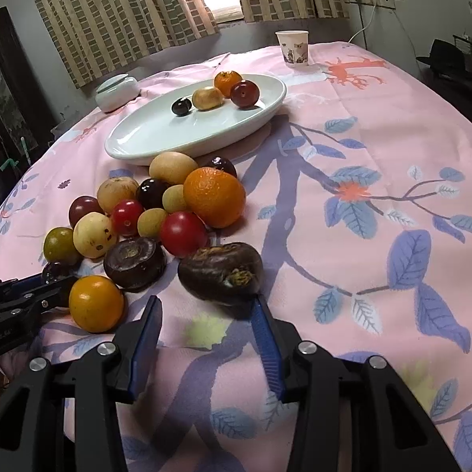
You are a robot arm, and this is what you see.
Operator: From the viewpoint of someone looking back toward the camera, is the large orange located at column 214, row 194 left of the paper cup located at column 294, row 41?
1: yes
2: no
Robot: 2
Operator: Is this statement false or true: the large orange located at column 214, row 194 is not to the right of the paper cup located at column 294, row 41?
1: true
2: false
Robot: 1
